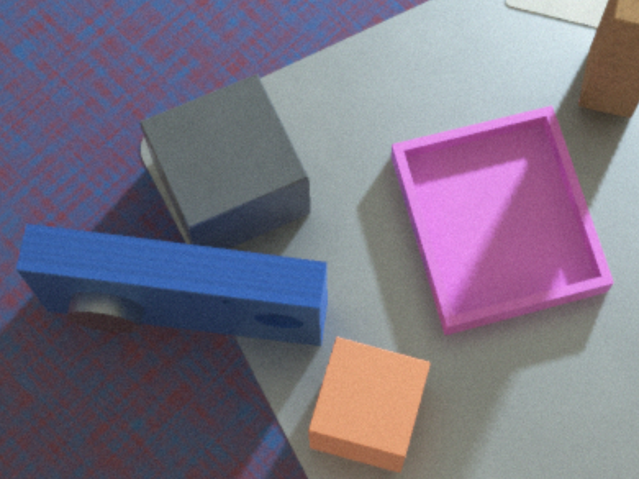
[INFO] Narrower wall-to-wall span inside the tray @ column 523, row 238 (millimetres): 77
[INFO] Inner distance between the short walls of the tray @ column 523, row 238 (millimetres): 89
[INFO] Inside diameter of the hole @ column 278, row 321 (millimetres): 23
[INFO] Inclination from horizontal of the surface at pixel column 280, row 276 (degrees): 0
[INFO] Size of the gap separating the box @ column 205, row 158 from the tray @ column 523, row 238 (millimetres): 48
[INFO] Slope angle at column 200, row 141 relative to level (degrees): 0
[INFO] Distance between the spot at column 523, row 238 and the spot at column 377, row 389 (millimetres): 121
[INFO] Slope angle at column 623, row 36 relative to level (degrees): 90
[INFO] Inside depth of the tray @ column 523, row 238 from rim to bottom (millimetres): 11
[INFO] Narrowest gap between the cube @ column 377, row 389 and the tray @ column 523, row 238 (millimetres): 26
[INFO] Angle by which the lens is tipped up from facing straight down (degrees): 19
